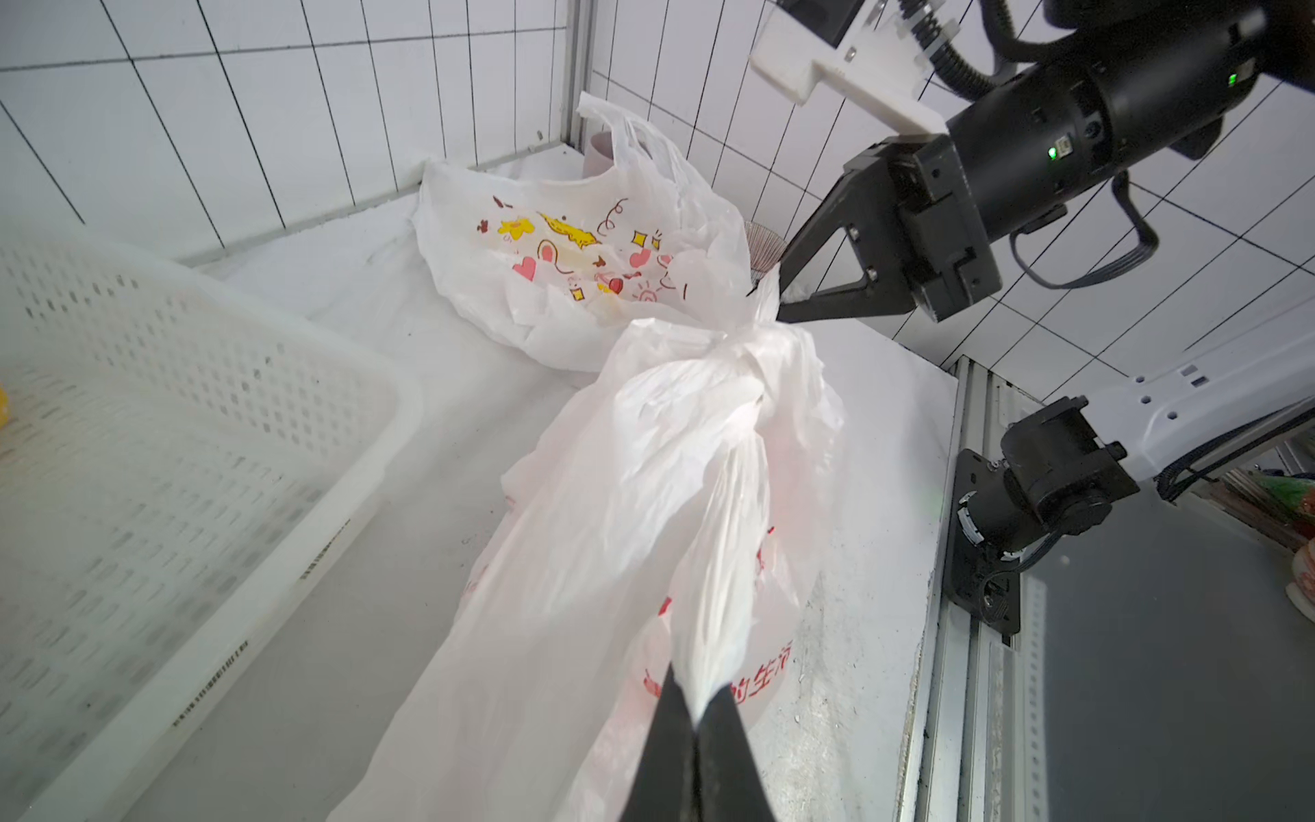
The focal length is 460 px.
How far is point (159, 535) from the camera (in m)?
0.28
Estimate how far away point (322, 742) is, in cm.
24.7
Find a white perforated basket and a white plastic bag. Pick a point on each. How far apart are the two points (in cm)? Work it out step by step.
White perforated basket: pixel (203, 435), depth ≈ 32.1 cm
White plastic bag: pixel (555, 261), depth ≈ 51.9 cm
Gap across the image ≈ 26.0 cm
Depth gap = 51.9 − 32.1 = 19.8 cm
Straight-line distance = √(gap across the image² + depth gap²) = √(26.0² + 19.8²) = 32.7 cm
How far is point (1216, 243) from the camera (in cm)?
49.1
